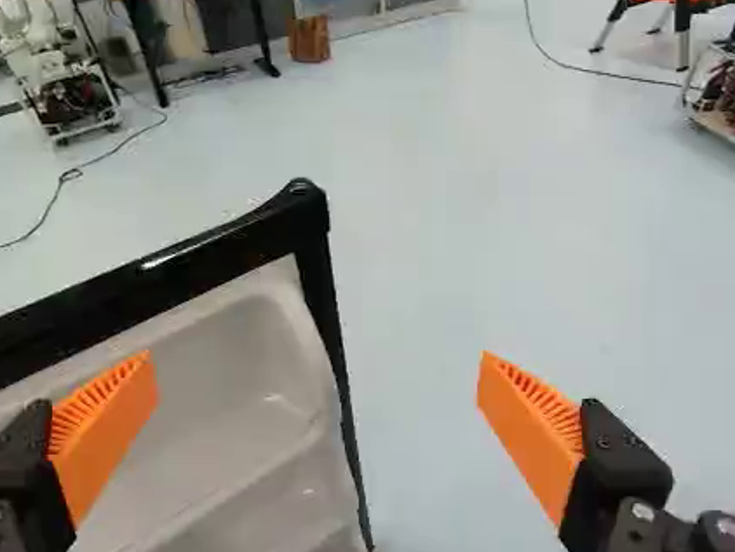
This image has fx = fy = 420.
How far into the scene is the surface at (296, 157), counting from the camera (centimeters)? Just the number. 210.2
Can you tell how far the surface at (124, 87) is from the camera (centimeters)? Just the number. 306.3
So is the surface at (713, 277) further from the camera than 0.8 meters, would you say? Yes
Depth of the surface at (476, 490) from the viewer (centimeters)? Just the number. 90.6
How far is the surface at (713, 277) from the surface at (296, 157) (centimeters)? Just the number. 169.6
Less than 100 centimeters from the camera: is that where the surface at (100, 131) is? No
